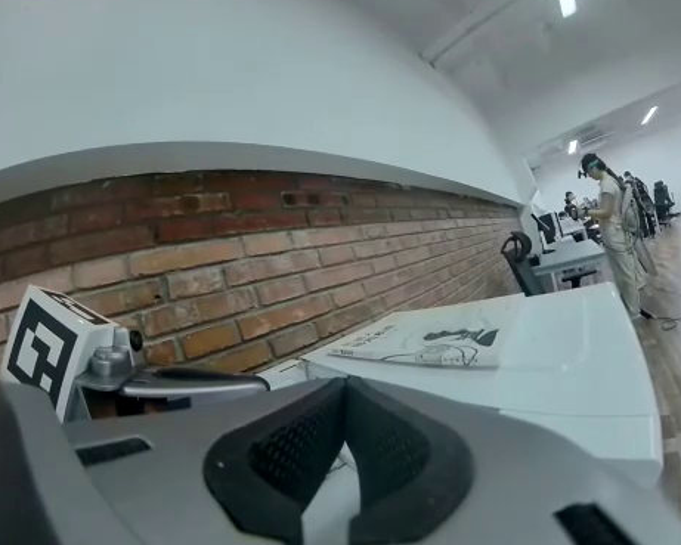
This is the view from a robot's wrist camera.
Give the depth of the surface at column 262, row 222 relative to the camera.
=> Roughly 0.529 m.
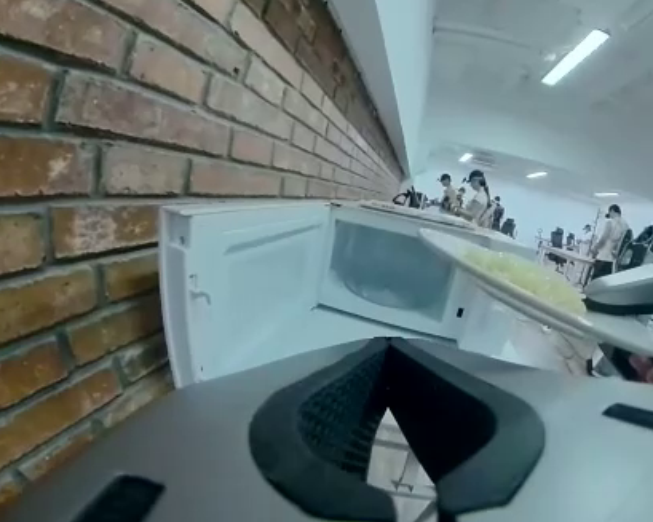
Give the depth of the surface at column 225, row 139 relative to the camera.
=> Roughly 0.340 m.
